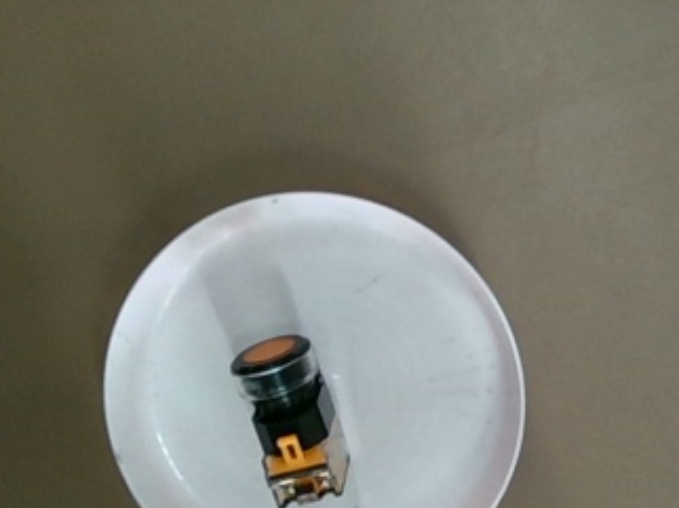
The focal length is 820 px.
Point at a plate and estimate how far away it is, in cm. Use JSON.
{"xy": [408, 329], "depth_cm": 36.7}
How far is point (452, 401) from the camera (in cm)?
37.2
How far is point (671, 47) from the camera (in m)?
0.347
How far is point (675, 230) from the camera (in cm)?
35.9
